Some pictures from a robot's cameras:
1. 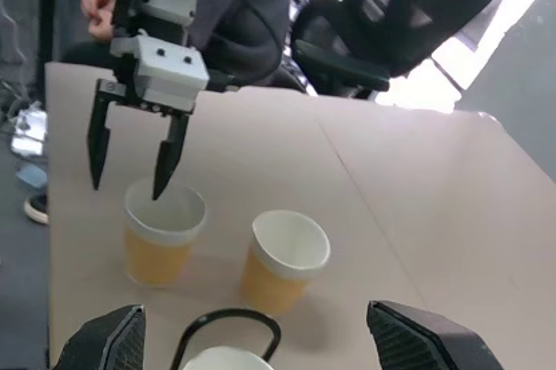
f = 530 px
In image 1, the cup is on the left.
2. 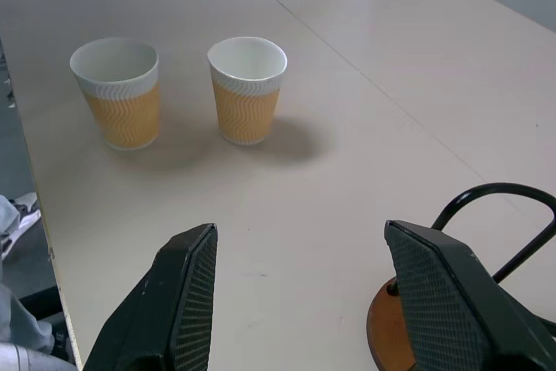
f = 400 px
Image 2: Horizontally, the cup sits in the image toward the left.
